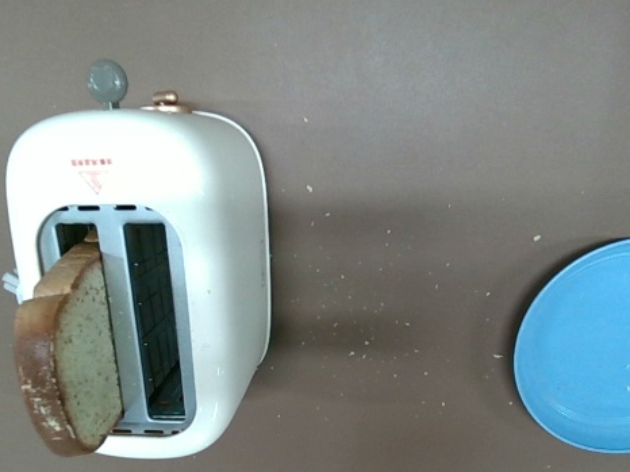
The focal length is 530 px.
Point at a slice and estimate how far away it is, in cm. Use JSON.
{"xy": [64, 334], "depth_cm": 26.3}
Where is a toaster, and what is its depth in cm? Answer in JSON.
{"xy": [165, 180], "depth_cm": 28.9}
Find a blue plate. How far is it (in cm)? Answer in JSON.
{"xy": [625, 363], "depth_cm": 46.6}
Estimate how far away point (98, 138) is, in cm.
28.5
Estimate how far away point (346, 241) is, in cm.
45.6
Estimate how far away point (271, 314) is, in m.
0.484
